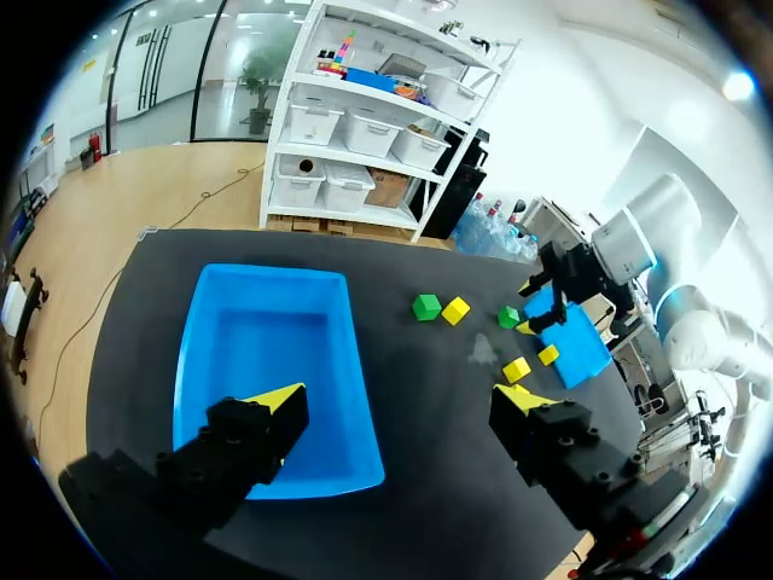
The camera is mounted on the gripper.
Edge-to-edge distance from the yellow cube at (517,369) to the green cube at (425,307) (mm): 143
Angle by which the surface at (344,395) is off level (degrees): 84
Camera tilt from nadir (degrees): 47
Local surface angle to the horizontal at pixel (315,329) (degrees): 1
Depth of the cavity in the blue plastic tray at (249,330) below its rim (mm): 66
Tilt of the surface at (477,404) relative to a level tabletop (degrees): 0
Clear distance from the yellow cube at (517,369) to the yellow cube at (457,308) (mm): 110
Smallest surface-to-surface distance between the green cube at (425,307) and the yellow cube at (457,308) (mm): 23
